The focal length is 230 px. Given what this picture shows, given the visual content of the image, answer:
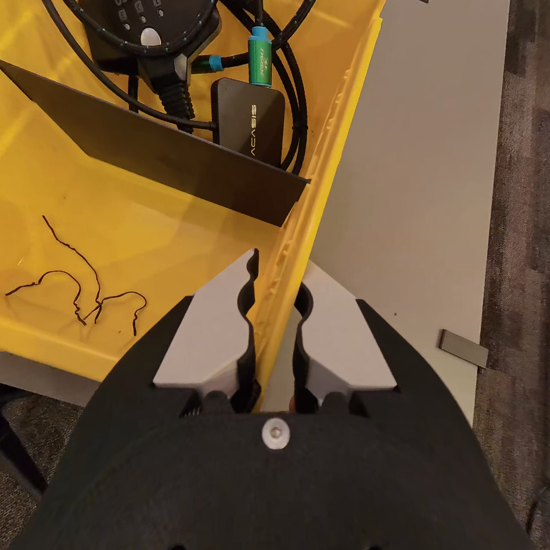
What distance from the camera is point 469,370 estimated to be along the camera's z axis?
8.20 inches

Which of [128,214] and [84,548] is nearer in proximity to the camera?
[84,548]

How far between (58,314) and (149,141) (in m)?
0.141

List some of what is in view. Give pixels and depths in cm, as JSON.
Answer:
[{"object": "switch", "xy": [149, 29], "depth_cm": 15.8}]

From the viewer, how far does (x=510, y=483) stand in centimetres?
86.4

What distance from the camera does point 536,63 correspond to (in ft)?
4.503

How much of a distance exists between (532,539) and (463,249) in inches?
53.90

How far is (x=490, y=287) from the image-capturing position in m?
1.018

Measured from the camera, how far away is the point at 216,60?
18.4 centimetres

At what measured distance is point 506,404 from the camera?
92.3cm

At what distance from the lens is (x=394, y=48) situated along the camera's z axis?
28.5cm

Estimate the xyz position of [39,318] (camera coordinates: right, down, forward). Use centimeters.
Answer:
(-15.4, 2.9, 15.2)

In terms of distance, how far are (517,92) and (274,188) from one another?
202.2cm

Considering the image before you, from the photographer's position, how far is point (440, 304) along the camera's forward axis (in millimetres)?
219

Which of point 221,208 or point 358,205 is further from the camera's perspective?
point 358,205

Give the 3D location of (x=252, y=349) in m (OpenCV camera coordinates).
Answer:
(-0.007, 0.024, 0.073)

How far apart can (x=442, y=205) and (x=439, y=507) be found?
0.276 m
